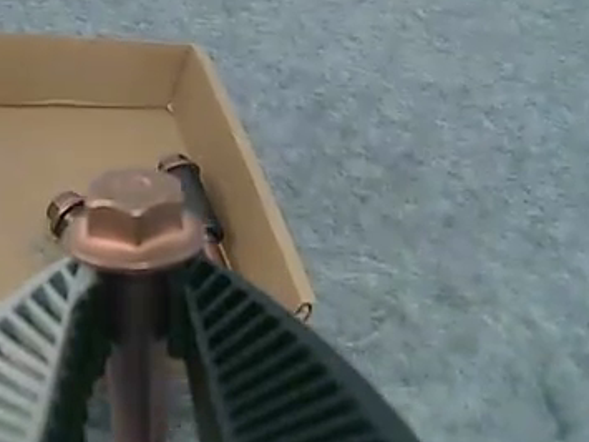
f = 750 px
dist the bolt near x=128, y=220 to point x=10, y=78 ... 25.5 cm
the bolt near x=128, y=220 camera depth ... 10.3 cm
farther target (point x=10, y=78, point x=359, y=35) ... Point x=359, y=35
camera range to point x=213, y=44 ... 43.1 cm
